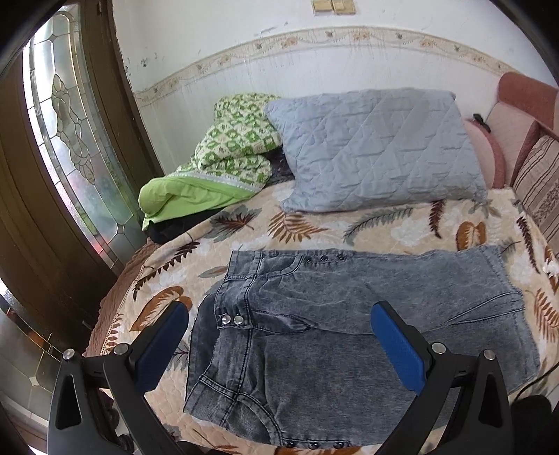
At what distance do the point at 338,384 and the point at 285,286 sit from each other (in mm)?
188

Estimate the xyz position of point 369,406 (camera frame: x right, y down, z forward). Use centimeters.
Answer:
(12.1, 22.1, 20.4)

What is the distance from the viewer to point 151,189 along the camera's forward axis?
0.546 meters

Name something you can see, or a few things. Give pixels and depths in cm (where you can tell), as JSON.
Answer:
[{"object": "green patterned blanket", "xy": [224, 161], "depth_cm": 61.5}, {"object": "grey quilted pillow", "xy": [377, 147], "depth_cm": 49.2}, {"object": "glass door", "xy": [70, 140]}, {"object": "leaf-patterned bedspread", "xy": [384, 224], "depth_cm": 48.5}]

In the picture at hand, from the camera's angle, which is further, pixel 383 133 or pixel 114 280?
pixel 114 280

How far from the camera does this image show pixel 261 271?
416mm

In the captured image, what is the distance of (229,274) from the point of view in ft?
1.396

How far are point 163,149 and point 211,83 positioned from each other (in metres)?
0.476

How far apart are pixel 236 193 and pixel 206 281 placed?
0.926ft

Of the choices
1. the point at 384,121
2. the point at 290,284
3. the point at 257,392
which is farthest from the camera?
the point at 384,121

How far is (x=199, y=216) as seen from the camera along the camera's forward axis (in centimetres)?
59.8

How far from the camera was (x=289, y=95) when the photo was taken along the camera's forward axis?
0.770 m

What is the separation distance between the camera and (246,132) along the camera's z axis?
2.035 ft

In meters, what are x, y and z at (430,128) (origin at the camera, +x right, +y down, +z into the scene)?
(0.441, -0.325, 0.443)

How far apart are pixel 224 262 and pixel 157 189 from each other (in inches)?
12.26

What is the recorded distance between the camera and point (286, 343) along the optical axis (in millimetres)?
281

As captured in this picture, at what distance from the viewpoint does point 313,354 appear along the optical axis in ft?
0.892
